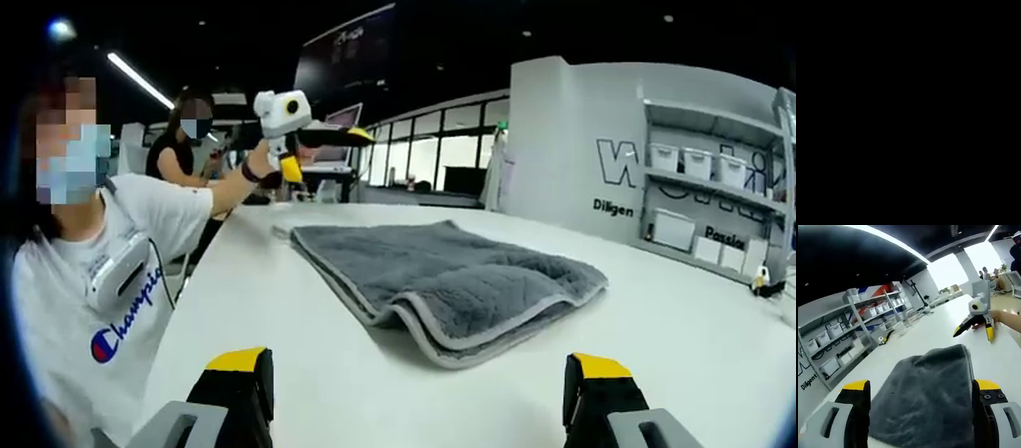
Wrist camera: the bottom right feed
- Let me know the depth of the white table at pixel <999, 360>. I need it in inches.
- The white table at pixel <999, 360> sits about 8.0in away.
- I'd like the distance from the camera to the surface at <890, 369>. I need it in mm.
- 527mm from the camera.
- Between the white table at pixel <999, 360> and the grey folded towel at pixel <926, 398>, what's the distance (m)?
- Approximately 0.216m.
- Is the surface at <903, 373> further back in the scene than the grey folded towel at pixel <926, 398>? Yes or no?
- Yes.
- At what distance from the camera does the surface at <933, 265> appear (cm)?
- Around 496.7cm.
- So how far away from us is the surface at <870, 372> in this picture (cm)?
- I'd say 62.8cm.
